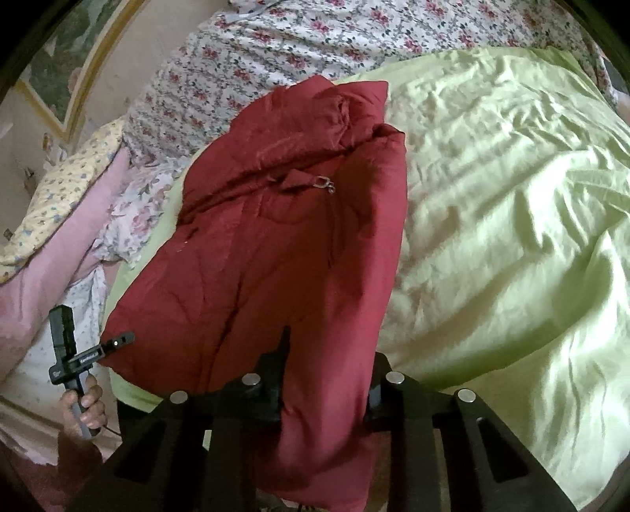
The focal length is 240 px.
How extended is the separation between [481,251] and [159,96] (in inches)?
34.78

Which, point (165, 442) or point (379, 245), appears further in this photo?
point (379, 245)

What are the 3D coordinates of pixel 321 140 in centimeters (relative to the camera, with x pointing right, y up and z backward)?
(0.2, 17.1, -29.0)

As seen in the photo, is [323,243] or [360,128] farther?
[360,128]

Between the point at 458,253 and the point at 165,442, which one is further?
the point at 458,253

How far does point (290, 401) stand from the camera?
72 mm

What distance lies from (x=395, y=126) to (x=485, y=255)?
267 mm

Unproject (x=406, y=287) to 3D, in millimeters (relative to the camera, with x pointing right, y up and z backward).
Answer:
(66, -14, -175)

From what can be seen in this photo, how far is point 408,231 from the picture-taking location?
0.661ft

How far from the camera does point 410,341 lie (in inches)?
5.98

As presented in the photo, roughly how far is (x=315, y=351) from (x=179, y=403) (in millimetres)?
52

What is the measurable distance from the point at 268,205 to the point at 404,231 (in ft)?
0.63

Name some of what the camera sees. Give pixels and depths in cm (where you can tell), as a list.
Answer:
- green sheet (512,236): 14.2 cm
- floral cover (275,51)
- jacket (275,236): 26.4 cm
- pink pillow (50,275)

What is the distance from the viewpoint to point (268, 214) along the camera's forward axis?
0.31m

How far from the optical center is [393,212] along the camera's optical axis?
0.15 meters

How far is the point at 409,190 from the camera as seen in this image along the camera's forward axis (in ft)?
0.76

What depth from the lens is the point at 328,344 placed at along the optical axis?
83mm

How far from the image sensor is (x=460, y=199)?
0.19m
